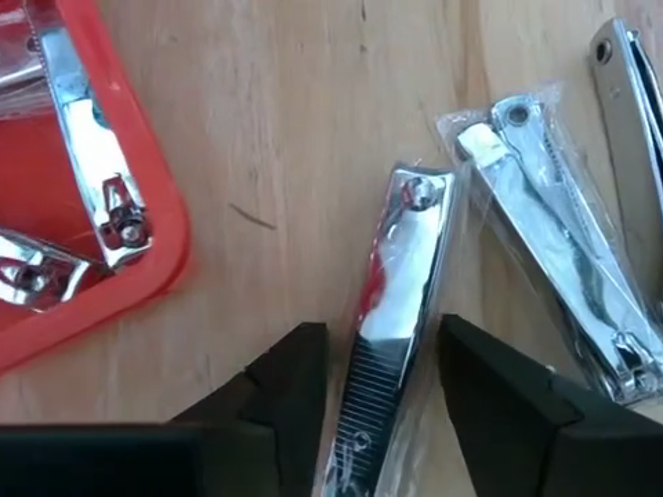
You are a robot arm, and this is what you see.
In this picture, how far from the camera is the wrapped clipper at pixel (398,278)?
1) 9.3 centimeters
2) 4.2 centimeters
1
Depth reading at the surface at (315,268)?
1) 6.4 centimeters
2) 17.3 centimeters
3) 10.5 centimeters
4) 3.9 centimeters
3
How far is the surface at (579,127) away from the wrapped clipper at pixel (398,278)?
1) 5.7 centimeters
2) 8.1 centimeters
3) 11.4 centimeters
1
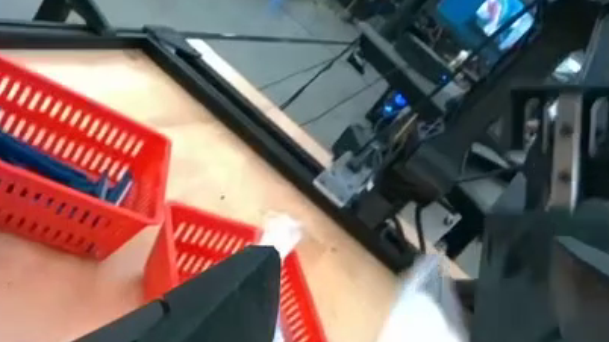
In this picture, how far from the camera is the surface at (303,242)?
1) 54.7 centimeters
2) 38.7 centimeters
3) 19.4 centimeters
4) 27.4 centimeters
1
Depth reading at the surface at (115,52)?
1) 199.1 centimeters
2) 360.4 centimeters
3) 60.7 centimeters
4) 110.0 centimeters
3
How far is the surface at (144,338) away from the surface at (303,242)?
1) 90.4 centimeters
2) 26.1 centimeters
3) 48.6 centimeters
3
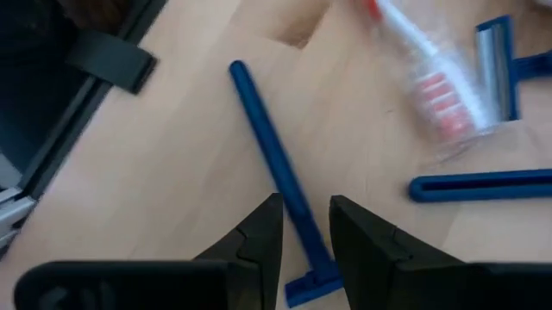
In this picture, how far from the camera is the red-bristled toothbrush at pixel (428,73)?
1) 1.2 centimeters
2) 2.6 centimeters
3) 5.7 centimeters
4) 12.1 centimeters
4
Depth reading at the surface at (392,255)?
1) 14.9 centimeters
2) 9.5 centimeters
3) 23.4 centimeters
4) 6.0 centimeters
4
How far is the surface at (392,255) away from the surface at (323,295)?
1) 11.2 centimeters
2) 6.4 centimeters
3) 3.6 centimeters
2
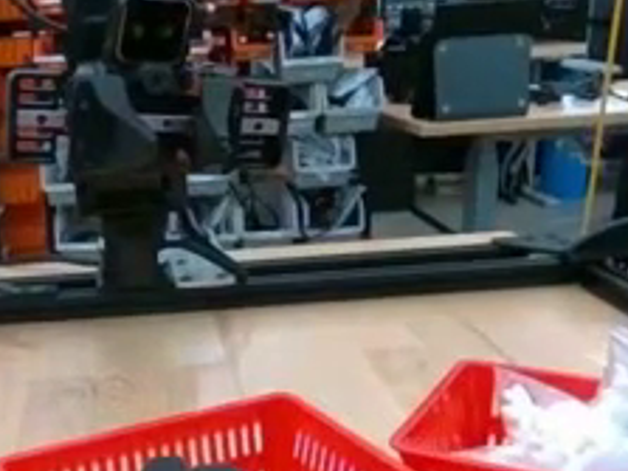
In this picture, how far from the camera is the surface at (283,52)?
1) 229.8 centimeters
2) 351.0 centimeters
1
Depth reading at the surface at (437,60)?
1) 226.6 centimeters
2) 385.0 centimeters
1
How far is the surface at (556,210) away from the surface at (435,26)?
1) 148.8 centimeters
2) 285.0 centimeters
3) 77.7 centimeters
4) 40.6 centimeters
1
